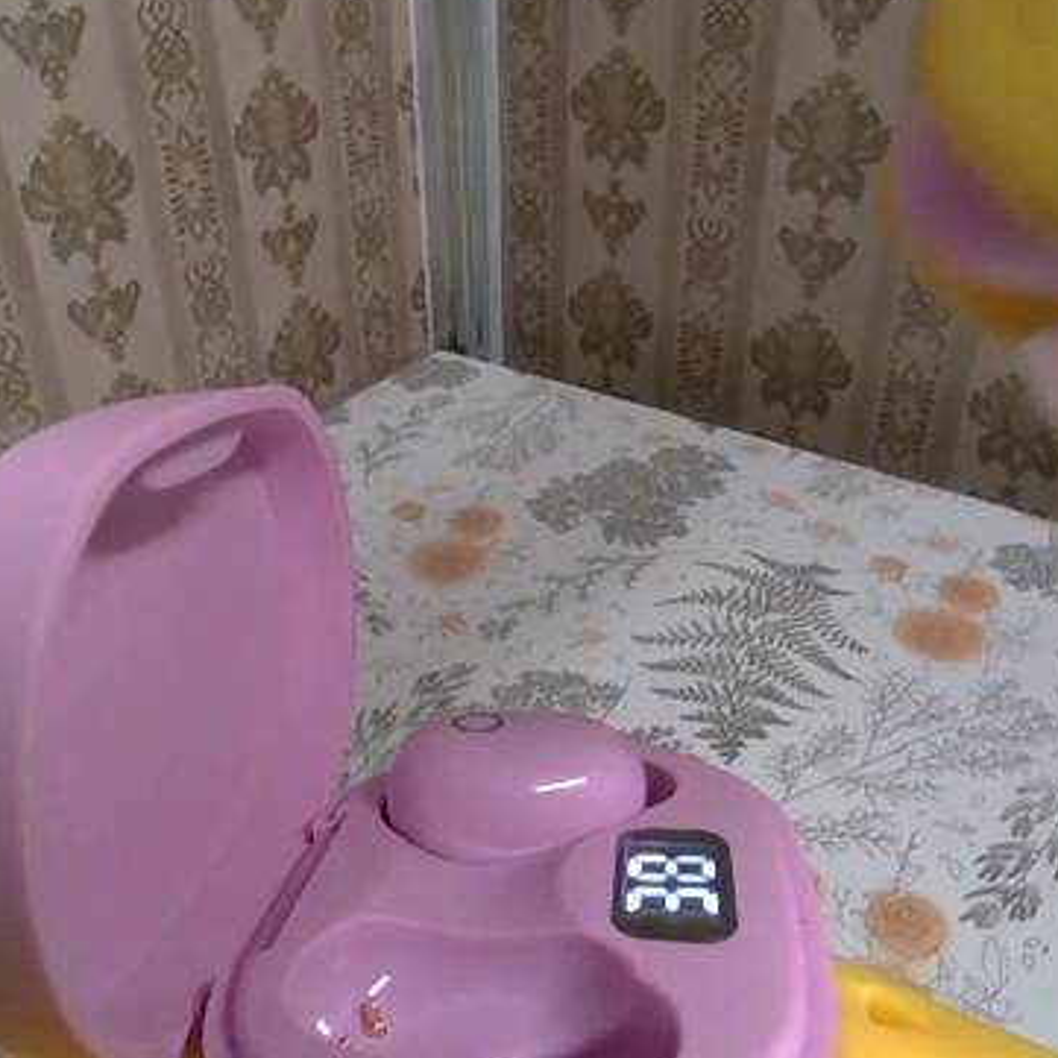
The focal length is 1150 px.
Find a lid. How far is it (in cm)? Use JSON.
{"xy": [121, 698], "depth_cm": 8.1}
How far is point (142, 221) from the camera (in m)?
0.62
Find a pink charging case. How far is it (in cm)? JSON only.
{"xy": [505, 1000], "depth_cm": 7.7}
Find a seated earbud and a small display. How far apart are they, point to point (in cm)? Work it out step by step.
Seated earbud: at (485, 786), depth ≈ 9.0 cm
Small display: at (675, 892), depth ≈ 8.2 cm
Gap in the image plane ≈ 1.5 cm
Depth gap = 9.0 - 8.2 = 0.8 cm
Straight-line distance = sqrt(gap in the image plane^2 + depth gap^2) = sqrt(1.5^2 + 0.8^2) = 1.7 cm
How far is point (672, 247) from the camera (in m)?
0.73
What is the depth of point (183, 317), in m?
0.66
